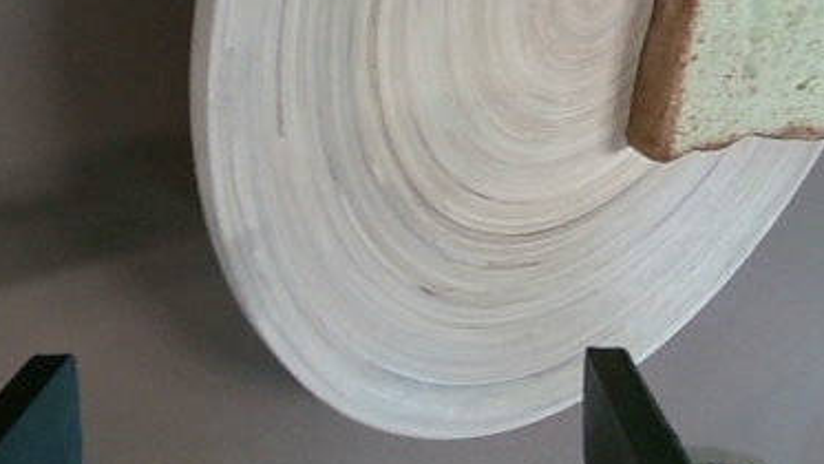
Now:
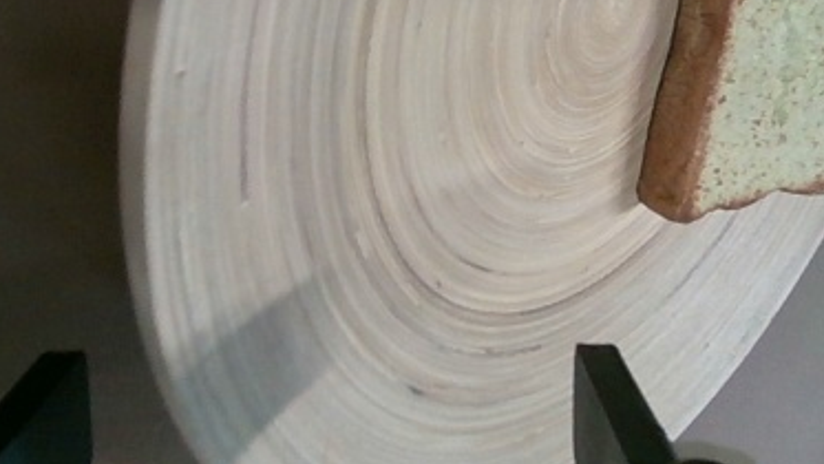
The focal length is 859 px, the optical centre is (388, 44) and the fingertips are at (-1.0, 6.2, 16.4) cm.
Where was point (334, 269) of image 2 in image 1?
[354, 191]
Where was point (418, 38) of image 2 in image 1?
[420, 12]
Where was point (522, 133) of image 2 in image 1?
[515, 86]
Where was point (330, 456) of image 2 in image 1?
[354, 333]
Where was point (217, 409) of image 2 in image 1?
[266, 290]
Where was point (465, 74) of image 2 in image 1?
[461, 39]
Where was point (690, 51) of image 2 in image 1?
[667, 17]
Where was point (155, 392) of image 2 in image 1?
[220, 274]
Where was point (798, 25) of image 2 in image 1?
out of view
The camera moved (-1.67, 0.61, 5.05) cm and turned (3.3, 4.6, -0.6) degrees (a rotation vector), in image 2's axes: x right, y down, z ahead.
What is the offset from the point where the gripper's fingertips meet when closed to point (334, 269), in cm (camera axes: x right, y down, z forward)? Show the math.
Same point in image 1: (354, 191)
Lens distortion: small
With the camera's turn undone = (354, 191) rotated by (-3.3, -4.6, 0.6) degrees = (282, 243)
Shift in x = 282 - 334 = -52 px
Pixels from centre = 282 - 388 = -106 px
Depth = (focal length · move right - pixels from centre · move ahead) / shift = (859 · (-1.67) - (-106) · 5.05) / (-52) = (-1434.53 - (-535.3)) / (-52) = -899.23 / (-52) = 17.3 cm
Right of the camera = (x - centre x) · depth / focal length = (334 - 388) · 17.3 / 859 = -1.1 cm
Down from the camera = (y - centre y) · depth / focal length = (269 - 44) · 17.3 / 859 = 4.5 cm
From the fingertips = (right, down, depth) - fingertips = (-1.1, 4.5, 17.3) - (-1.0, 6.2, 16.4) = (-0.1, -1.7, 0.9) cm
Would closing now pinch that exact spot? maybe
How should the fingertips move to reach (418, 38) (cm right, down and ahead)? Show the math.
Same point in image 1: (420, 12)
Lens distortion: small
With the camera's turn undone = (420, 12) rotated by (-3.3, -4.6, 0.6) degrees = (351, 61)
Shift in x = 351 - 418 = -67 px
Pixels from centre = 351 - 388 = -37 px
Depth = (focal length · move right - pixels from centre · move ahead) / shift = (859 · (-1.67) - (-37) · 5.05) / (-67) = (-1434.53 - (-186.85)) / (-67) = -1247.68 / (-67) = 18.6 cm
Right of the camera = (x - centre x) · depth / focal length = (418 - 388) · 18.6 / 859 = 0.6 cm
Down from the camera = (y - centre y) · depth / focal length = (38 - 44) · 18.6 / 859 = -0.1 cm
From the fingertips = (right, down, depth) - fingertips = (0.6, -0.1, 18.6) - (-1.0, 6.2, 16.4) = (1.6, -6.3, 2.2) cm
Would closing now pinch that exact spot? no
